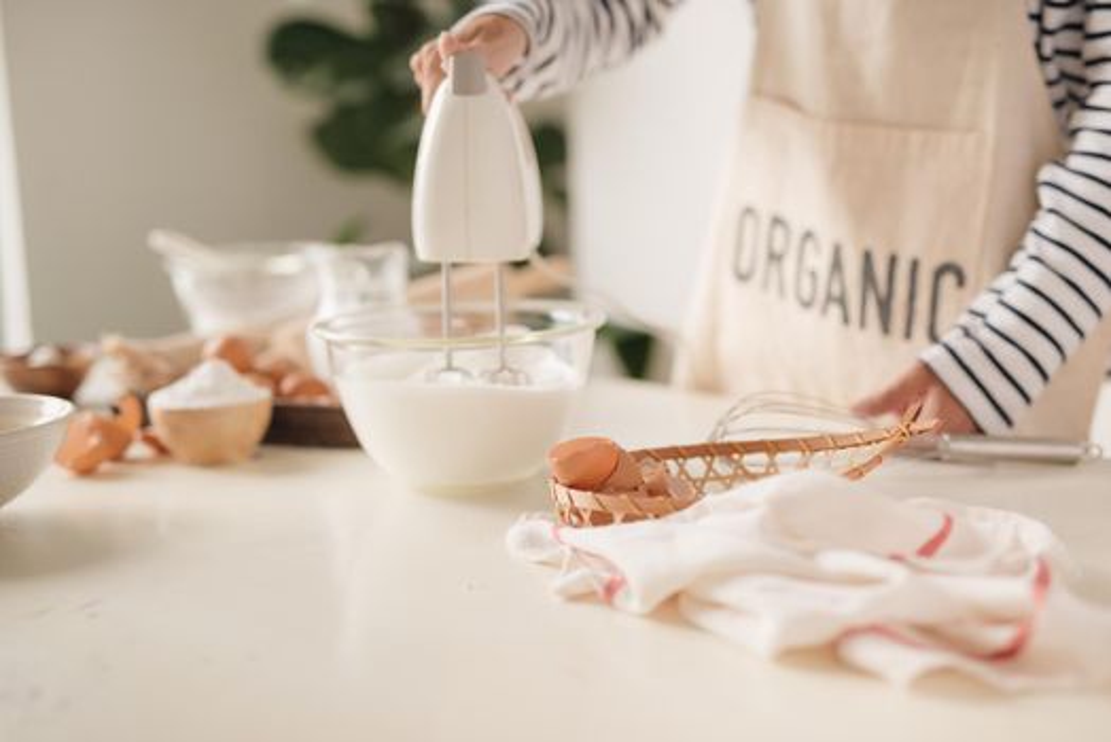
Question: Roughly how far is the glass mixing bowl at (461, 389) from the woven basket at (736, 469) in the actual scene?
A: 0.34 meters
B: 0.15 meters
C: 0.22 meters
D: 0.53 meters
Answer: C

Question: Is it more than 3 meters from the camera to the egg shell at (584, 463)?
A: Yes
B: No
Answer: B

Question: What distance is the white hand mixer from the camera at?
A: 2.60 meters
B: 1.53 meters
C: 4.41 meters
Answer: B

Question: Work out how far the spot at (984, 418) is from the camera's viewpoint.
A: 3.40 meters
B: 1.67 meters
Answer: B

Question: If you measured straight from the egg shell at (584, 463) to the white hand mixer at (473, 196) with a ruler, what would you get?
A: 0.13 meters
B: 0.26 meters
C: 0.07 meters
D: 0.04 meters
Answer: B

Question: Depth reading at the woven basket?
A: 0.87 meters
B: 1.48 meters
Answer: B

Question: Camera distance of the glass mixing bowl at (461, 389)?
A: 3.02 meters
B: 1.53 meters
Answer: B

